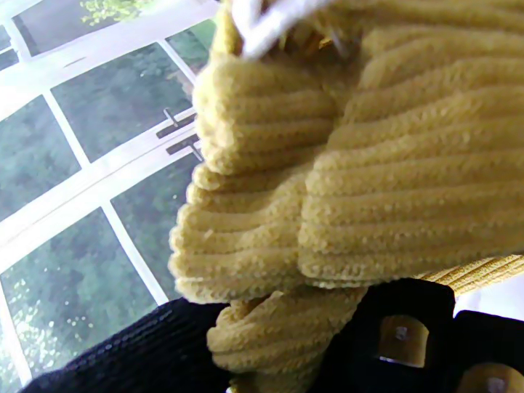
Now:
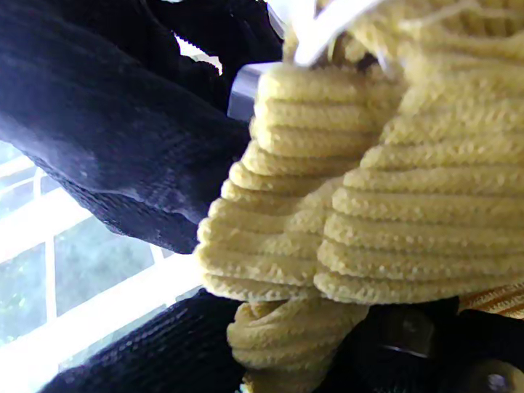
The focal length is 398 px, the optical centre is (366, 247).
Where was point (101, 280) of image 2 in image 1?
[25, 188]
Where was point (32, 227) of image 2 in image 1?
out of view
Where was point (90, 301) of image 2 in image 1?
[18, 209]
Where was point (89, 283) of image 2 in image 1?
[12, 192]
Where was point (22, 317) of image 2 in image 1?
out of view
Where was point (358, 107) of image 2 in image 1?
moved
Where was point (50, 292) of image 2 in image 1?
out of view
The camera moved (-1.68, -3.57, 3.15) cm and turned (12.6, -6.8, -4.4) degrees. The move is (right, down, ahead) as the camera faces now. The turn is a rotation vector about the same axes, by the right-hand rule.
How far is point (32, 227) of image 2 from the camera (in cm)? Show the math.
In image 1: out of view, so can't triangulate
Depth: about 64.9 cm
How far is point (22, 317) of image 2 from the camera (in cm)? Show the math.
In image 1: out of view, so can't triangulate
Depth: about 53.5 cm
